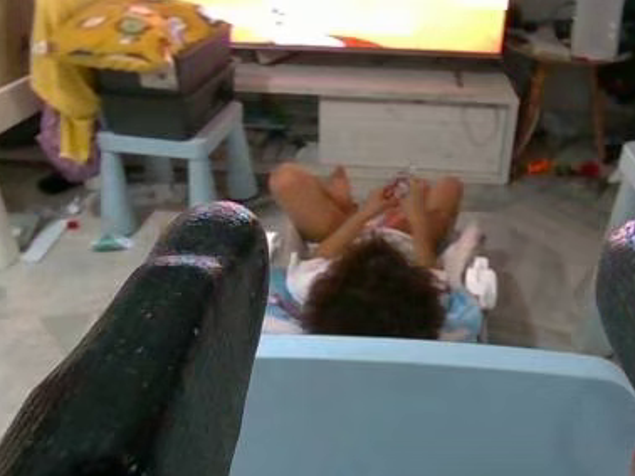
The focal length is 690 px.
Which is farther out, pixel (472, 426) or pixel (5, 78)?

pixel (5, 78)

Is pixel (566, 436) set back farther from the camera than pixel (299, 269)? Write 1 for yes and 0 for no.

0

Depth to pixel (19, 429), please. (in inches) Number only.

2.6

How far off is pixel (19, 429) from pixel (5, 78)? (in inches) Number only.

65.6

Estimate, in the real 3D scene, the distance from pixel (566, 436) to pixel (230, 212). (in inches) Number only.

16.0

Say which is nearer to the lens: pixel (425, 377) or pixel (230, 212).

pixel (230, 212)

